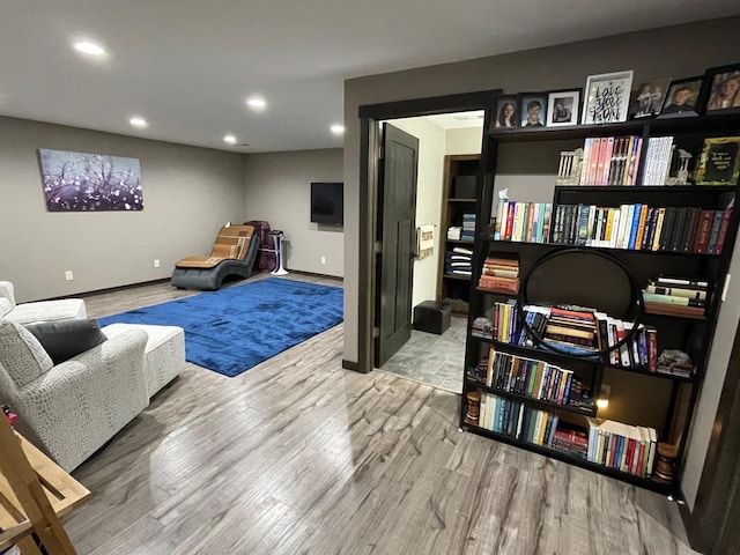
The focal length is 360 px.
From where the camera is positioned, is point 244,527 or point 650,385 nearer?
point 244,527

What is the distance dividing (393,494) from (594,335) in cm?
130

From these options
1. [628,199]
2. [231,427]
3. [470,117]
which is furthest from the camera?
[470,117]

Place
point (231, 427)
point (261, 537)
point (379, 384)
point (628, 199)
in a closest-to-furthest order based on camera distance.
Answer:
1. point (261, 537)
2. point (628, 199)
3. point (231, 427)
4. point (379, 384)

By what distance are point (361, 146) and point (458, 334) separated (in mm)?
2277

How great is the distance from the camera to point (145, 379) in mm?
2344

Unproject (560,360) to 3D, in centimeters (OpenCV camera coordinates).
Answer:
(113, 49, 215)

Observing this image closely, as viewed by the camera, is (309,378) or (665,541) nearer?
(665,541)

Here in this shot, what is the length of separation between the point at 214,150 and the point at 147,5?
538 cm

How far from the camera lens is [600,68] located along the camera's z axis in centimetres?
187

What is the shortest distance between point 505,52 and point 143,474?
3.03 meters

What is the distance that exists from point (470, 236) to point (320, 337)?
2.07 meters

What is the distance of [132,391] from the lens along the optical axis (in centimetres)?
220

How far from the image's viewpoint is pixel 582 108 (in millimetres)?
1833

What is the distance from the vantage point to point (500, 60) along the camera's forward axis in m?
2.11

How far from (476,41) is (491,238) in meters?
1.06

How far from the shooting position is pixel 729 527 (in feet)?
4.66

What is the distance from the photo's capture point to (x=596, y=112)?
171 centimetres

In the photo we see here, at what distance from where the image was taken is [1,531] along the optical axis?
96 centimetres

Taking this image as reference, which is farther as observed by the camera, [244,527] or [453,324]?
[453,324]

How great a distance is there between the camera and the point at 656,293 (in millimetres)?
1743

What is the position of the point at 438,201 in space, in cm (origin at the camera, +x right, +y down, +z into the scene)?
(82, -90, 430)

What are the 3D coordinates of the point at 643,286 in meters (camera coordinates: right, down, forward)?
(1.44, 0.05, 1.92)
